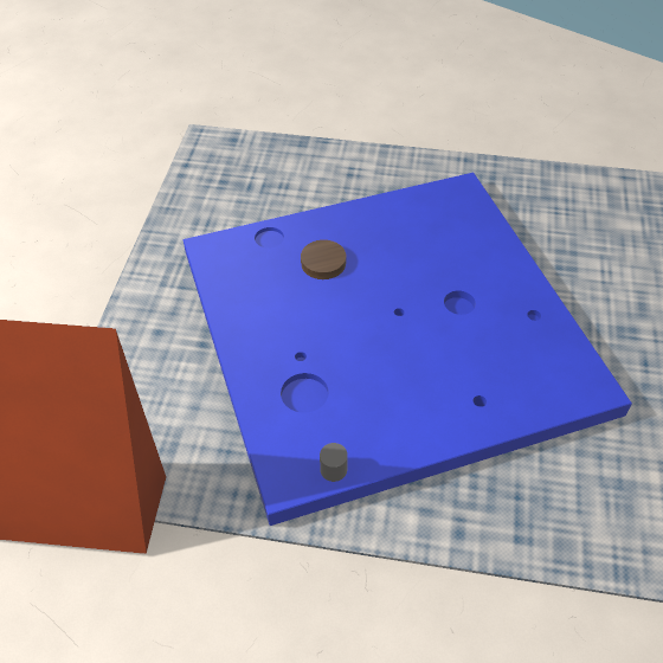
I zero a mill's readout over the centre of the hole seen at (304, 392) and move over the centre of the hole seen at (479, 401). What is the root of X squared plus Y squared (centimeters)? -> 9.5 cm
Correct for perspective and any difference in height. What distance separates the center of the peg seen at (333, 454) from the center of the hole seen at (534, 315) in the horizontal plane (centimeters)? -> 15.7 cm
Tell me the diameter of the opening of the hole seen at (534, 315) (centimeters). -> 0.8 cm
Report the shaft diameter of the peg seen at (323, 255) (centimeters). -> 2.8 cm
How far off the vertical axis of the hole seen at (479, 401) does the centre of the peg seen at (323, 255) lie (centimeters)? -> 13.4 cm
